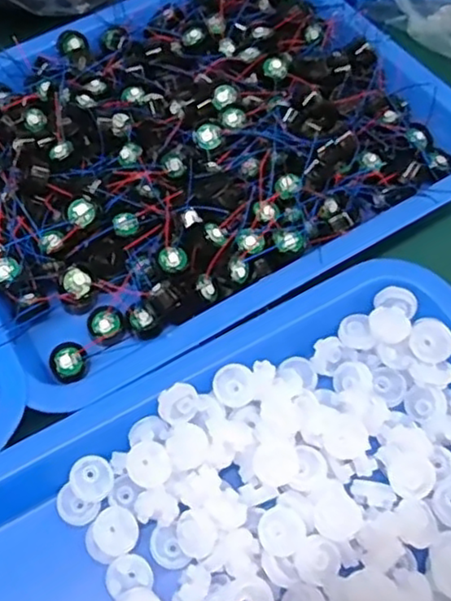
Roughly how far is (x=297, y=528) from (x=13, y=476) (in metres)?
0.136

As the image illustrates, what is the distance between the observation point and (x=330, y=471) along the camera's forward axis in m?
0.323

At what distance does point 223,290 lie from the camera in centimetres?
35.8

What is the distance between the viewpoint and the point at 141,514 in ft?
1.013

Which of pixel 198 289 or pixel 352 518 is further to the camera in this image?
pixel 198 289

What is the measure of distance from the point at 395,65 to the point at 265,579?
32.1 cm

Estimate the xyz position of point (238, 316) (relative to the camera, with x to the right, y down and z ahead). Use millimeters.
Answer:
(6, 8, 354)

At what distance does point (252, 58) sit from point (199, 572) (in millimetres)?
300

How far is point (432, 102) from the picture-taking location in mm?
425

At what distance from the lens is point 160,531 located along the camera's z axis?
31.3 cm

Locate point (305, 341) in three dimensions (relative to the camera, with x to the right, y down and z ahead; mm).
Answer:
(43, 22, 370)

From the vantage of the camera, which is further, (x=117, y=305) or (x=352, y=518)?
(x=117, y=305)

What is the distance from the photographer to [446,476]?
331 millimetres

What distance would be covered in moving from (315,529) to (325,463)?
0.031m

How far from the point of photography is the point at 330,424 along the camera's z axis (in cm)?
32.9

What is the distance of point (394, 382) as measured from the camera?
0.354m

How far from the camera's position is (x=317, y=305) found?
375 mm

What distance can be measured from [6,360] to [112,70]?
0.210 metres

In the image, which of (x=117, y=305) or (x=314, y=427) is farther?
(x=117, y=305)

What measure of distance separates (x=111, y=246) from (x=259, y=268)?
86mm

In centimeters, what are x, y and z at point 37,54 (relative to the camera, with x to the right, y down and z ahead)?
(-13.0, -17.0, 43.1)
